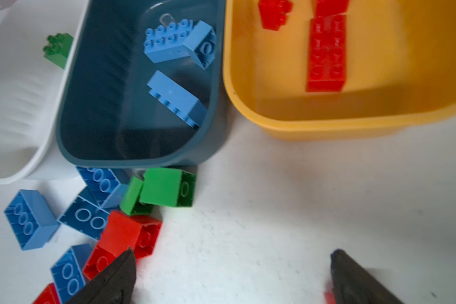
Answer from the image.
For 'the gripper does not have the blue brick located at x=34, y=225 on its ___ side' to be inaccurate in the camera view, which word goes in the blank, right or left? Left.
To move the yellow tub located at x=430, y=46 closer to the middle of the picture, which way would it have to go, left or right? Left.
